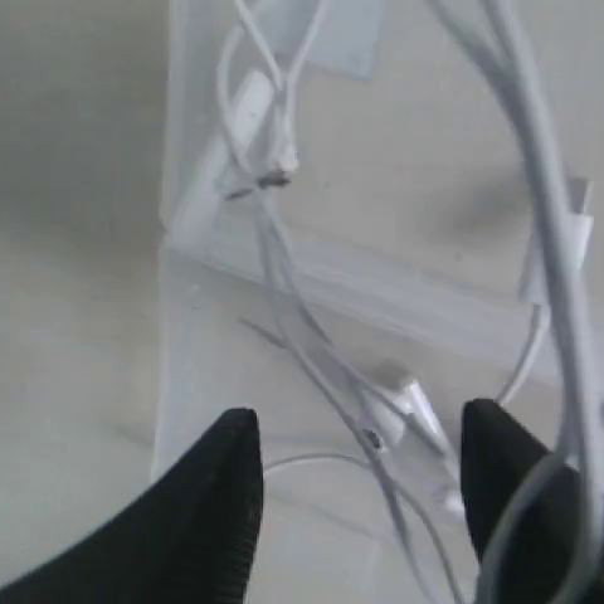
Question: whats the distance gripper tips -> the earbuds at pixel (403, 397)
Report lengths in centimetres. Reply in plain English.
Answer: Approximately 4.6 cm.

